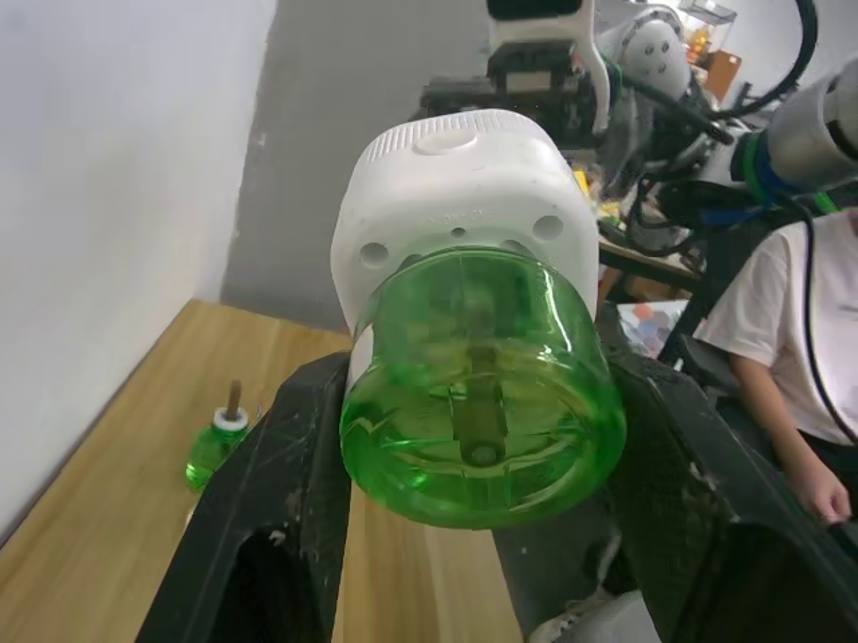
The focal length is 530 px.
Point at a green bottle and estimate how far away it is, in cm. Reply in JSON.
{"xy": [484, 421], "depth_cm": 7.5}
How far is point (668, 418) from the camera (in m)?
0.068
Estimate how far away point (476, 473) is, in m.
0.080
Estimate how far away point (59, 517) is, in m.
0.307
